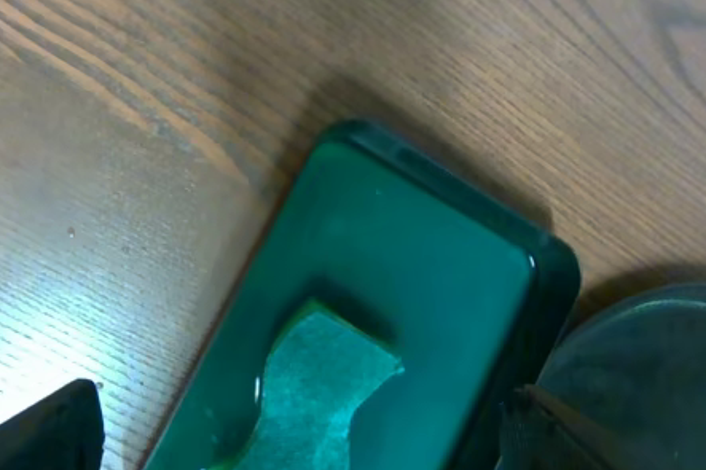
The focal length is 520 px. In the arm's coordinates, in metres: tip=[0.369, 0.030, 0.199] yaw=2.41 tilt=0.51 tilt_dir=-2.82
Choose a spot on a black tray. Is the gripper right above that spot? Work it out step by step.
Black tray: pixel (682, 394)
Spot straight below the gripper: (204, 276)
Offset right in the image ≈ 0.348 m
Offset up in the image ≈ -0.094 m
Image right, in the arm's axes = (cos(yaw), sin(yaw)) = (cos(2.41), sin(2.41)) = (-0.744, 0.668)
Image up, in the arm's axes = (-sin(yaw), cos(yaw)) = (-0.668, -0.744)
Move = offset right × image right + offset up × image up = 0.348 × (-0.744, 0.668) + (-0.094) × (-0.668, -0.744) = (-0.196, 0.302) m
Goal = tip + move = (0.369, 0.030) + (-0.196, 0.302) = (0.173, 0.332) m
Distance to move = √((-0.196)² + 0.302²) = 0.360 m
Lined up (within 0.02 m)? 0.360 ≥ 0.02, so no
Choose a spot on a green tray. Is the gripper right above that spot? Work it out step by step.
Green tray: pixel (429, 258)
Spot straight below the gripper: (204, 276)
Offset right in the image ≈ 0.139 m
Offset up in the image ≈ 0.009 m
Image right, in the arm's axes = (cos(yaw), sin(yaw)) = (cos(2.41), sin(2.41)) = (-0.744, 0.668)
Image up, in the arm's axes = (-sin(yaw), cos(yaw)) = (-0.668, -0.744)
Move = offset right × image right + offset up × image up = 0.139 × (-0.744, 0.668) + 0.009 × (-0.668, -0.744) = (-0.109, 0.086) m
Goal = tip + move = (0.369, 0.030) + (-0.109, 0.086) = (0.260, 0.116) m
Distance to move = √((-0.109)² + 0.086²) = 0.139 m
Lined up (within 0.02 m)? 0.139 ≥ 0.02, so no
